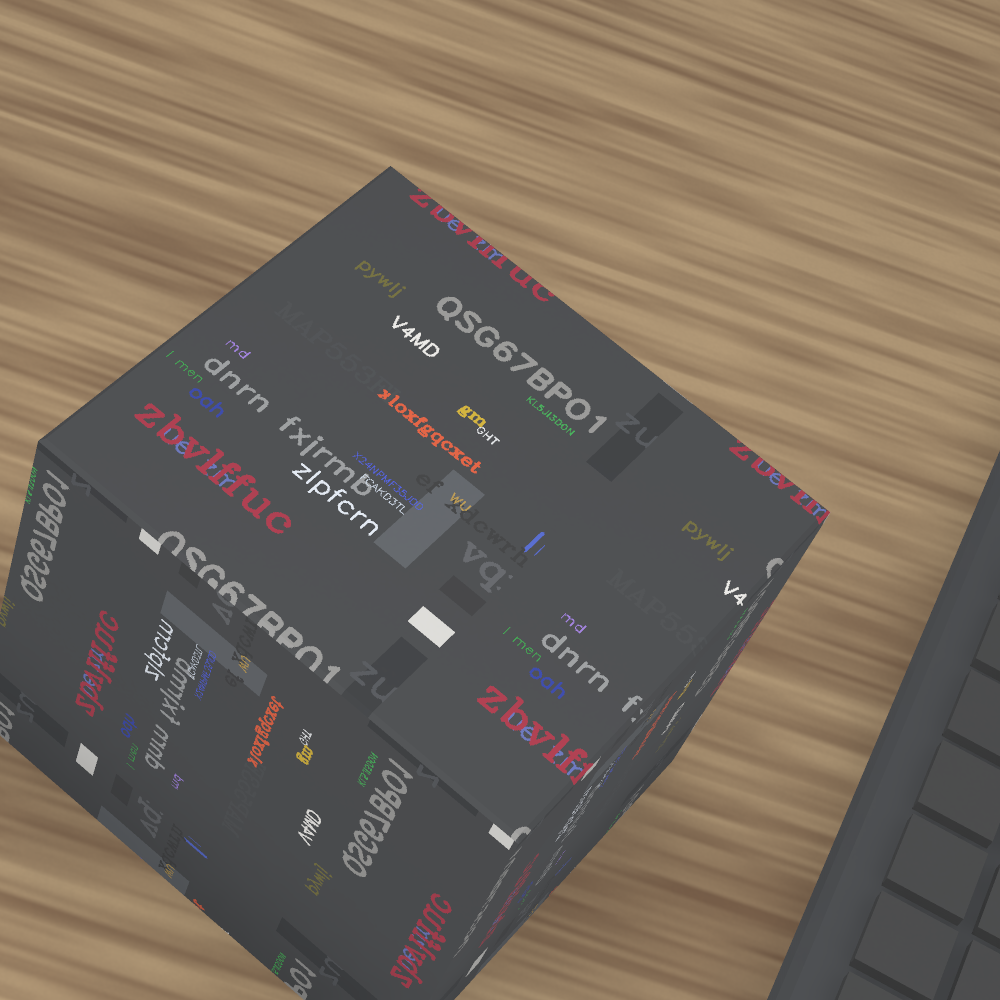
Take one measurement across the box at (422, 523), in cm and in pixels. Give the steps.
Actual size ~ 12.4 cm
Opposite edges: (136, 852), (594, 326)
Size in pixels = sqrt((594 - 136)**2 + (852 - 326)**2) = 697 px
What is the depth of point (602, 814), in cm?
48.9
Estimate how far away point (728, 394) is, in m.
0.59
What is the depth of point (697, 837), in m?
0.53
